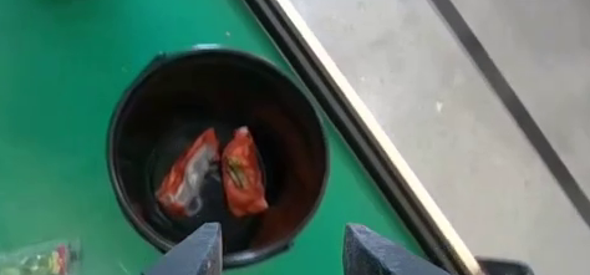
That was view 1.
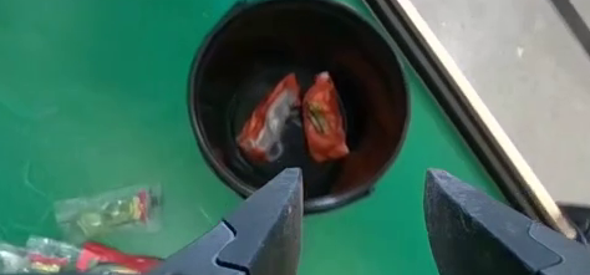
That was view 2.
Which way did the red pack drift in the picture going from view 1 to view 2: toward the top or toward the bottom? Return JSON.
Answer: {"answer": "toward the top"}
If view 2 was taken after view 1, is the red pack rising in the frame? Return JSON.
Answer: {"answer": "yes"}
